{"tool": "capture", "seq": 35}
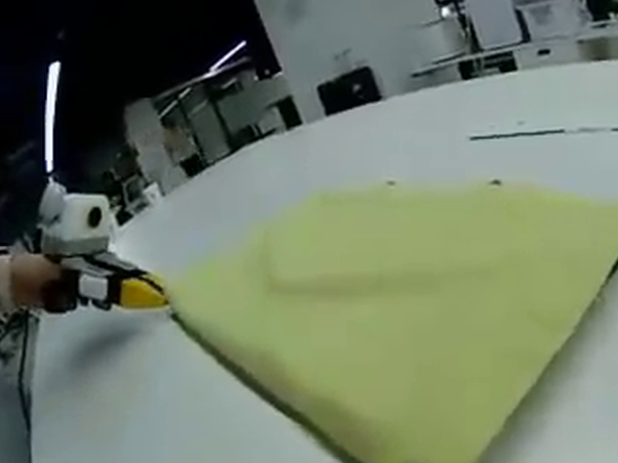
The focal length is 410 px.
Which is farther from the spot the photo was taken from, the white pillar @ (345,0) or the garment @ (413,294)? the white pillar
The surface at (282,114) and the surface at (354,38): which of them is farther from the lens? the surface at (282,114)
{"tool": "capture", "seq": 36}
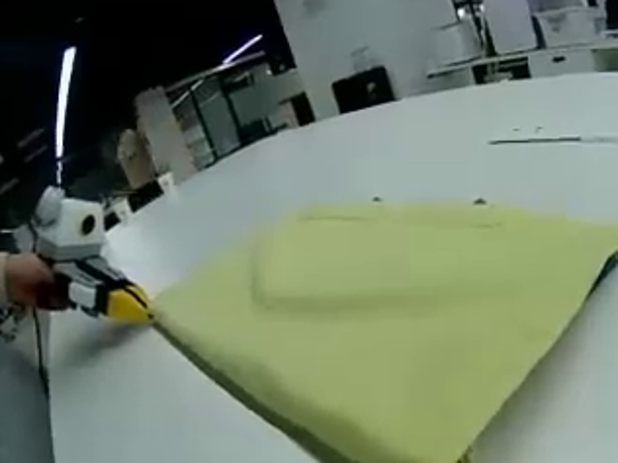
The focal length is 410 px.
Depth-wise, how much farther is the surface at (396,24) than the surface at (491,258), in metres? 2.46 meters
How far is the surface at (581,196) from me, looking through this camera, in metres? 0.26 meters
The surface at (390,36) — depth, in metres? 2.66 meters
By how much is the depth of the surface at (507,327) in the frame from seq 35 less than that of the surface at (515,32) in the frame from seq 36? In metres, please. 1.85 meters
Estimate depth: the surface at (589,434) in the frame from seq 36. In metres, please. 0.11 meters
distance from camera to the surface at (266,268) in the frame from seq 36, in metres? 0.34 meters
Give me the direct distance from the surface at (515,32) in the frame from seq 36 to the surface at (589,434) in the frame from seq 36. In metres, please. 2.51 meters
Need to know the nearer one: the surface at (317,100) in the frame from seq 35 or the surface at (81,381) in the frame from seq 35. the surface at (81,381) in the frame from seq 35
